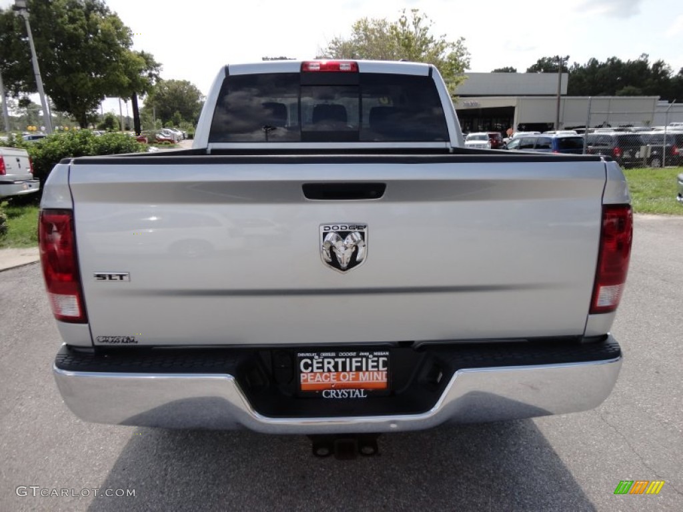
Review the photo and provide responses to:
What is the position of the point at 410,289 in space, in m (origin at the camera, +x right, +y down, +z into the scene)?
(0.29, 0.14, 2.02)

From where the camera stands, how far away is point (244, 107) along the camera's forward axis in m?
3.84

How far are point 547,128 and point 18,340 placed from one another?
170 ft

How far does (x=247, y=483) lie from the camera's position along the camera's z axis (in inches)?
101

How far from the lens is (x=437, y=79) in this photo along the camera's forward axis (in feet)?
13.0

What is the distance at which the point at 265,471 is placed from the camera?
2.64 metres

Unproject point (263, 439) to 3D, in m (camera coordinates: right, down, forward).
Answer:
(-0.47, 1.12, 2.94)

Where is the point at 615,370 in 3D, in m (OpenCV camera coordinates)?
(1.17, 0.49, 2.07)

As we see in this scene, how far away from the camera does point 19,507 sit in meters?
2.42

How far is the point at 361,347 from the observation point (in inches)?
84.7

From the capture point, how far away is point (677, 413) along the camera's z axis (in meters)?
3.17

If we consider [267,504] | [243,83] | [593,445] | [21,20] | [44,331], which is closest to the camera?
[267,504]

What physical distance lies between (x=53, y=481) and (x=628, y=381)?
3.84 metres

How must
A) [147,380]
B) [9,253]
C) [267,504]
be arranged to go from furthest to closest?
[9,253] > [267,504] > [147,380]

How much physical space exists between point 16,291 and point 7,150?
498 cm

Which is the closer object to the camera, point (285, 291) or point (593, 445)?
point (285, 291)

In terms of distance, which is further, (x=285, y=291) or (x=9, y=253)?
(x=9, y=253)

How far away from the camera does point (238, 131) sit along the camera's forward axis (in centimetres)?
382

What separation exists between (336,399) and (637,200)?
43.9 ft

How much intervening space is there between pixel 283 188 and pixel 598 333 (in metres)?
1.52

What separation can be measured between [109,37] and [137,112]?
11921mm

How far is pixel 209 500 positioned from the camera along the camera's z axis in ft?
7.98
